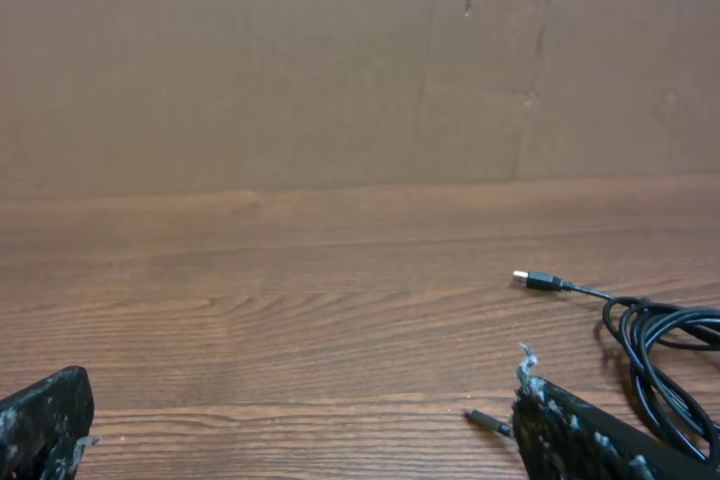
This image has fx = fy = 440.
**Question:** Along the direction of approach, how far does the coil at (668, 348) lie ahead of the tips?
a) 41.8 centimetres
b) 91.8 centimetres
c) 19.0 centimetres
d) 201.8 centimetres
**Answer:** c) 19.0 centimetres

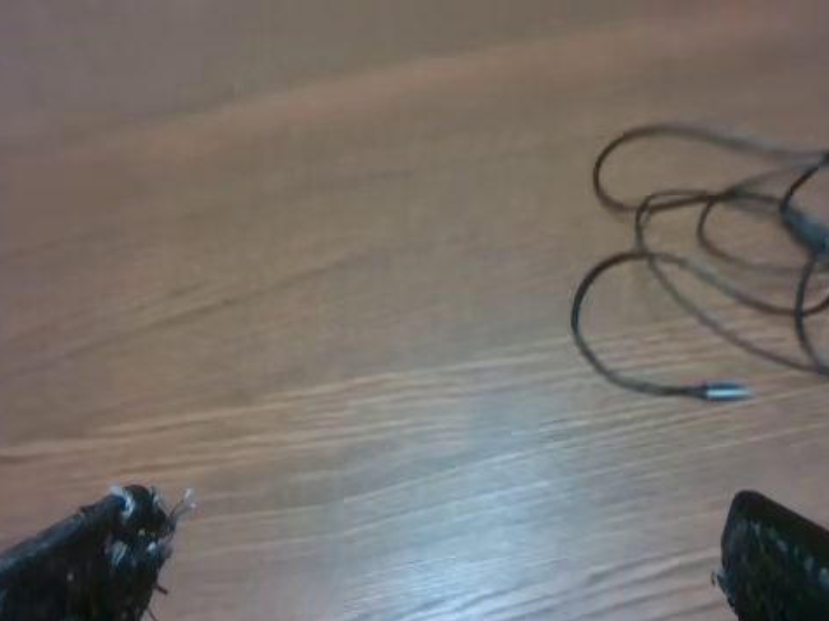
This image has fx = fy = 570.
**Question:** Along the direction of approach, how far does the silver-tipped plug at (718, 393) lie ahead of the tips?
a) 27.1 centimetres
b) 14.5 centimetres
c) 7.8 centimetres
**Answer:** a) 27.1 centimetres

